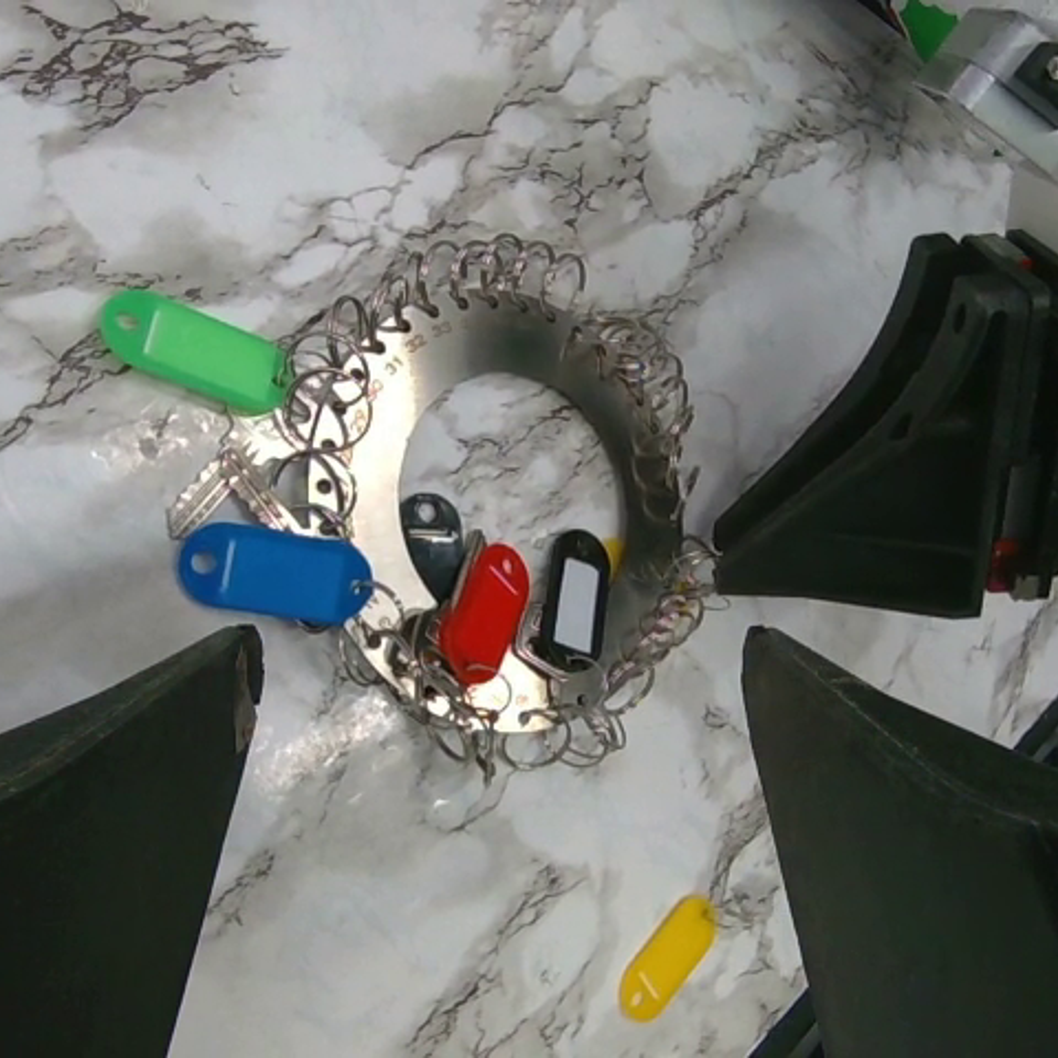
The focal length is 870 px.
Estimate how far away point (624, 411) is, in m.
0.306
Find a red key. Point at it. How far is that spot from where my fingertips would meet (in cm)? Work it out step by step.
Where the fingertips would meet: pixel (497, 648), depth ≈ 14.9 cm
Red key: pixel (477, 627), depth ≈ 25.0 cm
Ahead = object depth − fingertip depth = 25.0 − 14.9 = 10.1 cm
Right of the fingertips ≈ -1.0 cm
Down from the fingertips ≈ 0.7 cm
Straight-line distance = √(ahead² + right² + down²) = √(10.1² + (-1.0)² + 0.7²) = 10.2 cm
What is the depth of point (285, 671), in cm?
23.3
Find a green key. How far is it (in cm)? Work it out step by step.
Position in the image: (159, 336)
Opposite edges: (179, 384), (209, 316)
Size in pixels = √((209 − 179)² + (384 − 316)²) = 74 px
Actual size ≈ 1.9 cm
Distance from the camera = focal length × actual size / size in pixels = 870 × 1.9 / 74 = 22.3 cm
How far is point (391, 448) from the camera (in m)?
0.255
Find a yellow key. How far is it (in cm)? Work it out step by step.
Position in the image: (684, 937)
Opposite edges: (626, 1012), (710, 904)
Size in pixels = √((710 − 626)² + (1012 − 904)²) = 137 px
Actual size ≈ 4.8 cm
Distance from the camera = focal length × actual size / size in pixels = 870 × 4.8 / 137 = 30.5 cm
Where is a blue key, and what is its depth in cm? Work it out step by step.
Position in the image: (232, 567)
Opposite edges: (182, 557), (371, 589)
Size in pixels = √((371 − 182)² + (589 − 557)²) = 192 px
Actual size ≈ 4.9 cm
Distance from the camera = focal length × actual size / size in pixels = 870 × 4.9 / 192 = 22.2 cm
